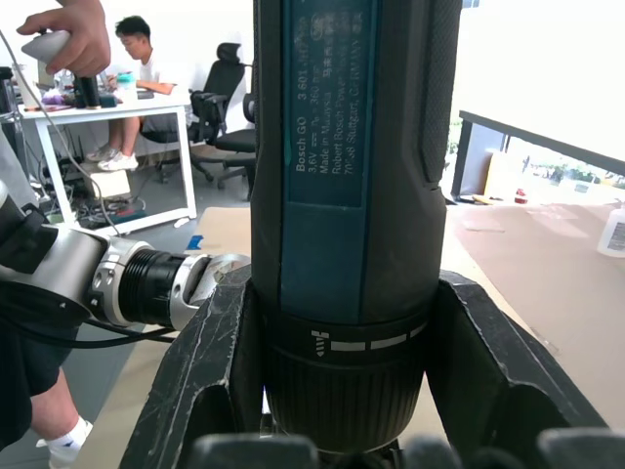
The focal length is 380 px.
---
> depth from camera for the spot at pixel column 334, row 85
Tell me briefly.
Approximately 0.060 meters.
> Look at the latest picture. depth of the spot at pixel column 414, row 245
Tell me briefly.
Depth: 0.068 meters.
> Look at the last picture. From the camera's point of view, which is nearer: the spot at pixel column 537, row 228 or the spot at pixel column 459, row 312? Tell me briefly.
The spot at pixel column 459, row 312 is closer.
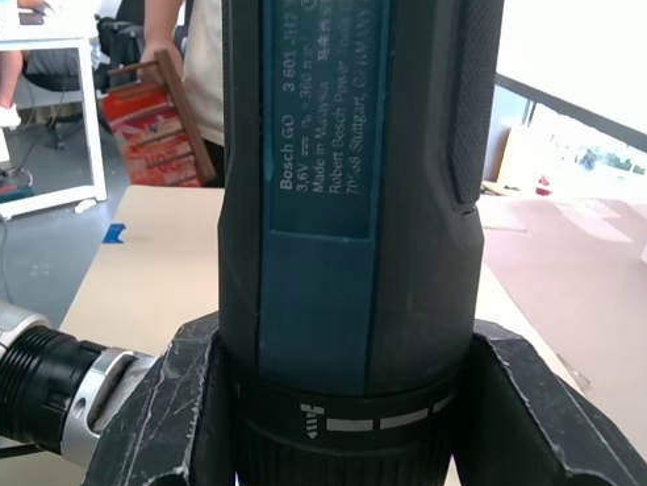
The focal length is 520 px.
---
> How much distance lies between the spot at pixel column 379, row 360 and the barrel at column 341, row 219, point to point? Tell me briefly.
My estimate is 0.019 meters.
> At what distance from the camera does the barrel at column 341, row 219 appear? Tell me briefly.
The depth is 0.063 meters.
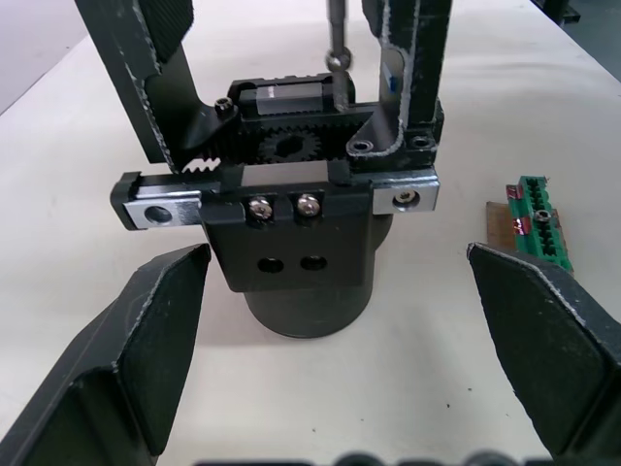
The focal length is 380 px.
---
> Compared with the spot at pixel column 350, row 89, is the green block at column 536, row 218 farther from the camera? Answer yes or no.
Yes.
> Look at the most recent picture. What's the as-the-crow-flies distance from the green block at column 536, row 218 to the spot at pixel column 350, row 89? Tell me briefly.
0.081 meters
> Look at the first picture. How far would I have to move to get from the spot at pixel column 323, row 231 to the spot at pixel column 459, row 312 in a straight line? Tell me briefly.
Best guess: 0.029 meters.
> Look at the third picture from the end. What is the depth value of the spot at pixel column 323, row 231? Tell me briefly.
Around 0.066 meters.
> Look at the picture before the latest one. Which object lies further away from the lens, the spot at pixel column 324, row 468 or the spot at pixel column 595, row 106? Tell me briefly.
The spot at pixel column 595, row 106 lies farther out.
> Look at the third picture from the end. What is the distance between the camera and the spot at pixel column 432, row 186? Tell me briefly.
Roughly 0.066 meters from the viewpoint.
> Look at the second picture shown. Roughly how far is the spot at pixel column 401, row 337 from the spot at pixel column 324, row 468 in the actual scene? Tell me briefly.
My estimate is 0.023 meters.
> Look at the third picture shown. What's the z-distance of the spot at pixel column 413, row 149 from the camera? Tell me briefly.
Depth: 0.080 meters.
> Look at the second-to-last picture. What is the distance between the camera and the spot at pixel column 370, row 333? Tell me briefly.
Somewhere near 0.065 meters.
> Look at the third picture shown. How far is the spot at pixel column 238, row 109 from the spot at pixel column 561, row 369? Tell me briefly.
Best guess: 0.093 meters.
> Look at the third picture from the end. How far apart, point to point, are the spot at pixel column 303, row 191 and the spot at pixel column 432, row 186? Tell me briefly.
Straight line: 0.022 meters.
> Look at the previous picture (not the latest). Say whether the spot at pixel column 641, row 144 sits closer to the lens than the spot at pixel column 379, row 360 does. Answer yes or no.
No.
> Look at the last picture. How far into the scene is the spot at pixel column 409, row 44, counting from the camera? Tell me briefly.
Approximately 0.065 meters.
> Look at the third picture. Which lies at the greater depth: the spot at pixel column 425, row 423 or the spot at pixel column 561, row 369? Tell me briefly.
That would be the spot at pixel column 425, row 423.
